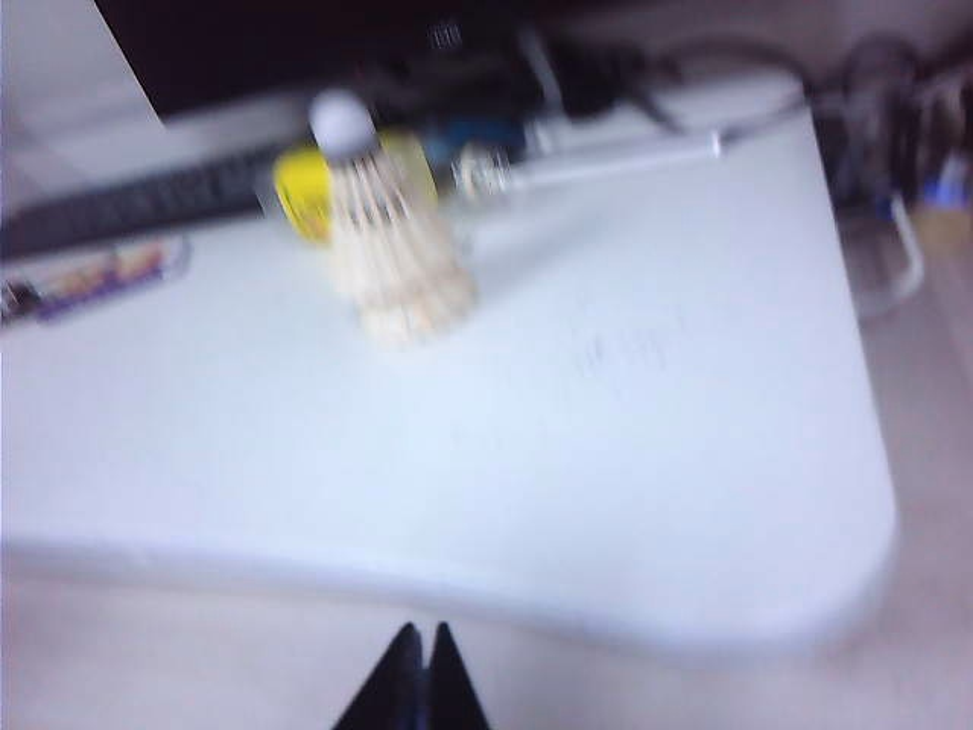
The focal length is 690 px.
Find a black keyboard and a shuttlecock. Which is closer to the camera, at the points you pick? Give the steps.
Black keyboard: pixel (215, 189), depth ~ 57.3 cm
Shuttlecock: pixel (397, 266), depth ~ 31.7 cm
Depths: 31.7 < 57.3
Answer: shuttlecock
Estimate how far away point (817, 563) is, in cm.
18.5
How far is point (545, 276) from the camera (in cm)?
35.4
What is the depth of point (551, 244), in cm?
38.1
